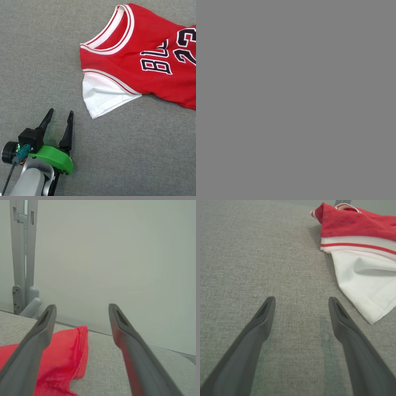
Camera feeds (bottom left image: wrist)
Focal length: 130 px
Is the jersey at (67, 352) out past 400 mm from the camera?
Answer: no
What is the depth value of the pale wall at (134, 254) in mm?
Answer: That's 414 mm.
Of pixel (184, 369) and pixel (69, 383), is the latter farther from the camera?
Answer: no
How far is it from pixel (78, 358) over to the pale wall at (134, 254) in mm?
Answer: 337 mm or so.
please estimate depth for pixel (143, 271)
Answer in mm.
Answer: 445 mm.
